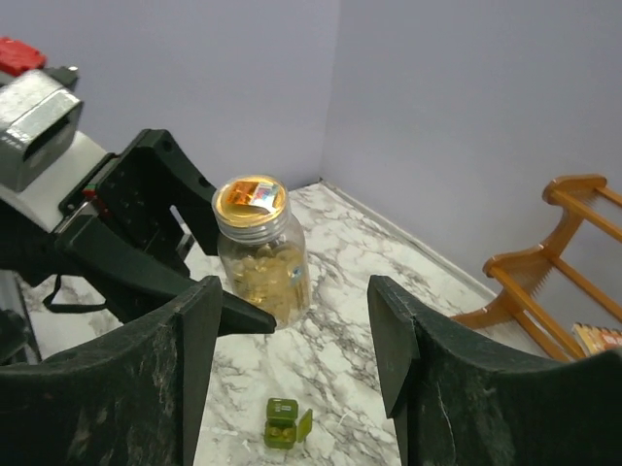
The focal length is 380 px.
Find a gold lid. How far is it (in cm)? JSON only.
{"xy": [254, 199], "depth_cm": 19.4}
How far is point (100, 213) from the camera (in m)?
0.21
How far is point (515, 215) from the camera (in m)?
0.70
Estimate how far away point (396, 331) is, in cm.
10.5
